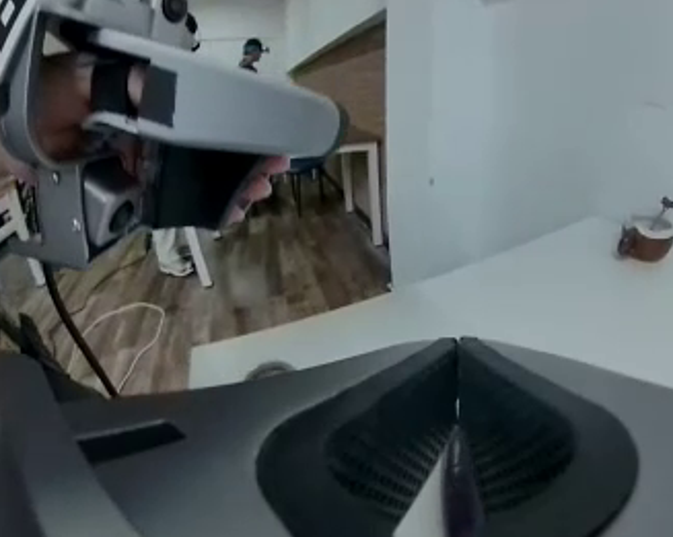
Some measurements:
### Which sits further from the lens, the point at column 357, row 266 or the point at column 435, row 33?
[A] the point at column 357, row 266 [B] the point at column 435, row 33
[A] the point at column 357, row 266

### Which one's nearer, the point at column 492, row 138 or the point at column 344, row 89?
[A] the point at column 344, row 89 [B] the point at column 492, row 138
[B] the point at column 492, row 138

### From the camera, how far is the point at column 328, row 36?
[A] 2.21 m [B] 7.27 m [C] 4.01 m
[A] 2.21 m

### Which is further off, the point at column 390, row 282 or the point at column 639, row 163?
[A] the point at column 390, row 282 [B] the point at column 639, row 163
[A] the point at column 390, row 282

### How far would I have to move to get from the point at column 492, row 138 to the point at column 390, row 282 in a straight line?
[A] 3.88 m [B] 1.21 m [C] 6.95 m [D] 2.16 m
[B] 1.21 m

